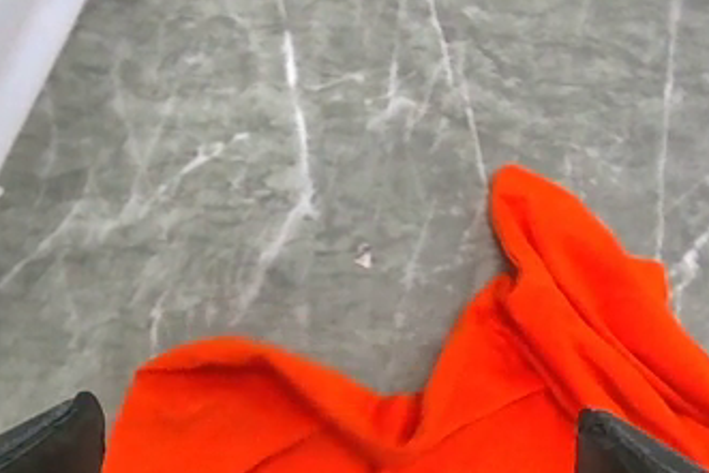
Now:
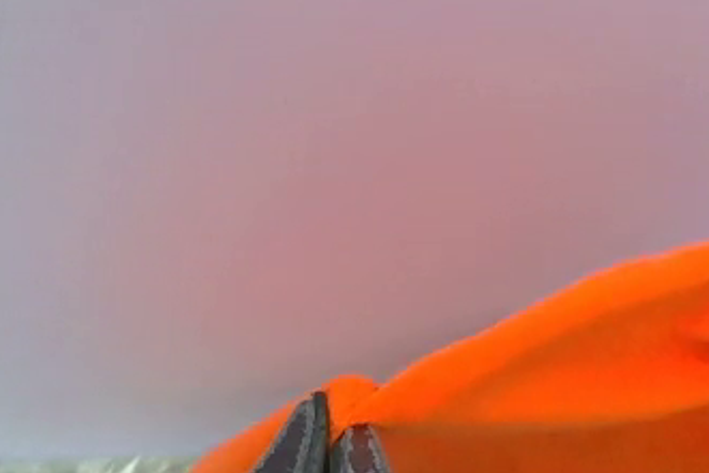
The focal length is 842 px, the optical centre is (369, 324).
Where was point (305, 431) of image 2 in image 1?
on the gripper
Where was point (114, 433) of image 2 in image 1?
out of view
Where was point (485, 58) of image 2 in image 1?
out of view
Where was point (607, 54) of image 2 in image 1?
out of view
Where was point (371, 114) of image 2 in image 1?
out of view
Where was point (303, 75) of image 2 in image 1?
out of view
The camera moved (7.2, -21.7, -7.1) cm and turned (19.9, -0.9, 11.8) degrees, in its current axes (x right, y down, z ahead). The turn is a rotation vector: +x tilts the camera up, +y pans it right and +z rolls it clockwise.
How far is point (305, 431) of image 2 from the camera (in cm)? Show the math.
Match in image 1: it moves with the camera, so can't triangulate
Depth ≈ 12.9 cm
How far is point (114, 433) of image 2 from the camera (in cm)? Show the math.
Match in image 1: out of view, so can't triangulate
Depth ≈ 59.9 cm
